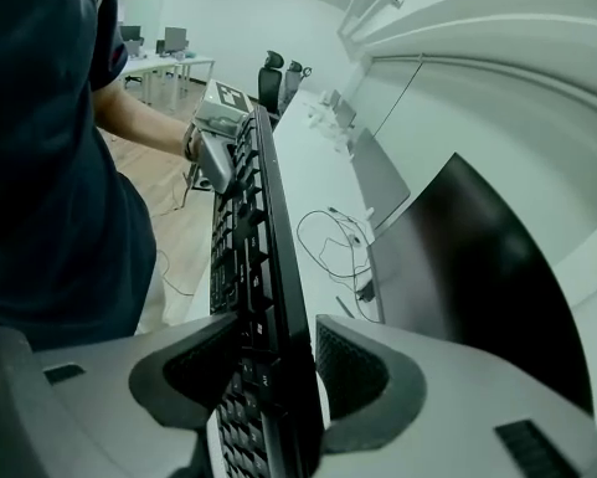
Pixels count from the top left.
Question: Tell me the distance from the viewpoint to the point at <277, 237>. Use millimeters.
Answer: 109 millimeters

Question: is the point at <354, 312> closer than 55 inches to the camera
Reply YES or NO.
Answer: YES

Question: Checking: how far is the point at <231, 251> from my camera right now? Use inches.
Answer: 5.3 inches

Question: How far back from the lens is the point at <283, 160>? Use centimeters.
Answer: 86.4 centimeters

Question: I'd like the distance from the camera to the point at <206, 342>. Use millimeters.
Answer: 72 millimeters

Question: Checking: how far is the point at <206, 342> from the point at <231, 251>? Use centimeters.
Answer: 7.3 centimeters

